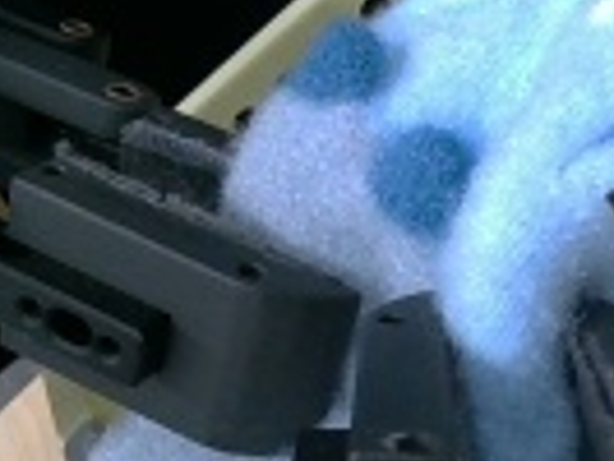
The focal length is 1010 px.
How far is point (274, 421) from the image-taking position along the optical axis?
4.11 inches

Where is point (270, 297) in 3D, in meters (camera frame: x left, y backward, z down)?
(0.003, -0.102, 0.007)

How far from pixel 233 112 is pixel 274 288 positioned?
17.6 centimetres

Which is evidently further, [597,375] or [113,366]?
[113,366]

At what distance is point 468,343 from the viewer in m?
0.089

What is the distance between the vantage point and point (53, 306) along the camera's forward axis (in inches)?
4.58

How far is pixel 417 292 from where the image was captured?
0.098m

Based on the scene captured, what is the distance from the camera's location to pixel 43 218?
0.383 feet

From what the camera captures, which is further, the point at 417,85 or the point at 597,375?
the point at 417,85

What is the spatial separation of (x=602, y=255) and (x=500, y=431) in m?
0.018

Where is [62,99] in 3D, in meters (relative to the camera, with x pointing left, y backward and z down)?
(0.035, -0.151, -0.019)

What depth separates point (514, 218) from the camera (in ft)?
0.294

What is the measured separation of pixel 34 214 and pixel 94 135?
37 mm

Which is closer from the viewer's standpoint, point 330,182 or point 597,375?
point 597,375

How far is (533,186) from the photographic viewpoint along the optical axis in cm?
8.9

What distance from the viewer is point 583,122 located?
8.9 cm

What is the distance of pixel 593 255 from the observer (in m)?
0.089

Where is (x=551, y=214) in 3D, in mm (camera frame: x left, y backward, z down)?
(-22, -88, -1)

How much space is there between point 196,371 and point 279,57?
0.560ft

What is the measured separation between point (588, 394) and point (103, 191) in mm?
63
